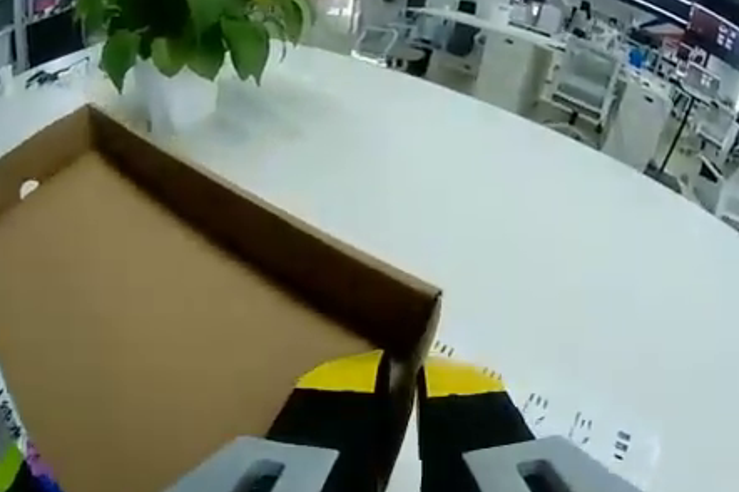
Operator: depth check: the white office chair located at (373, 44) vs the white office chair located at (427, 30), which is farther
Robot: white office chair located at (427, 30)
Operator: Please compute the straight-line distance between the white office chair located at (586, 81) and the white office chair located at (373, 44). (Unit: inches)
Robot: 67.4
